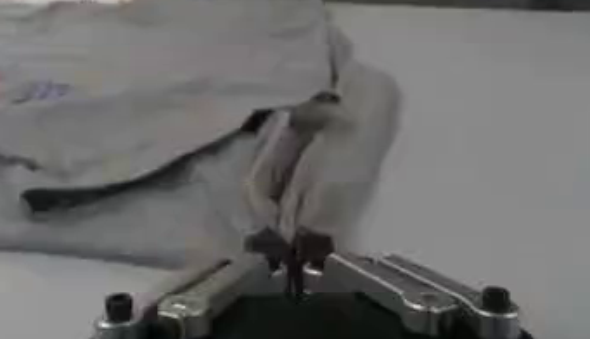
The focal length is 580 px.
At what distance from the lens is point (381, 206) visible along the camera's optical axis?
26.4cm

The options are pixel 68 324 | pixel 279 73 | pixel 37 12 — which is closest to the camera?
pixel 68 324

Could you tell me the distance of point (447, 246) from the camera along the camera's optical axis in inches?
9.48

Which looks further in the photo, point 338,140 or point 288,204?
point 338,140

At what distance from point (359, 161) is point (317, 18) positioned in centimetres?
22.1

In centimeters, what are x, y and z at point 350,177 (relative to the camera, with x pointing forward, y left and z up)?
(28.4, -2.7, -0.3)

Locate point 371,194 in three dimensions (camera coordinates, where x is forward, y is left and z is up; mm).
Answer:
(272, -35, -11)

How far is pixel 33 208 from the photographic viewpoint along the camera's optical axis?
25.7 cm

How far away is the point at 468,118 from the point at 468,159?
0.162ft

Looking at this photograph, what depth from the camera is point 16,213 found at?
257 millimetres

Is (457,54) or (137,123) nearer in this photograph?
(137,123)

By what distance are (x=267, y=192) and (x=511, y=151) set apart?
135 millimetres

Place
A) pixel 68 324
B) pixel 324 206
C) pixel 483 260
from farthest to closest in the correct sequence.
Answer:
pixel 324 206
pixel 483 260
pixel 68 324

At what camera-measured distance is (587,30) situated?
48.1cm

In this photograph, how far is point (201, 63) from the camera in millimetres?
409

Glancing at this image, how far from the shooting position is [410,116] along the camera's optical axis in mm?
342

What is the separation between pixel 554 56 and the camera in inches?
16.84

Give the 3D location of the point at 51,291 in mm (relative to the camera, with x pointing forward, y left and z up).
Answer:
(216, 92, -46)

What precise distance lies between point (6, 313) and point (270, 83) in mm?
218

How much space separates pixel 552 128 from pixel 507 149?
0.138ft

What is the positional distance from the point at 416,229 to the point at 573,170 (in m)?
0.100

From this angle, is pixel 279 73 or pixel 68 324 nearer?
pixel 68 324

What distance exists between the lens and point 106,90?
36.4cm
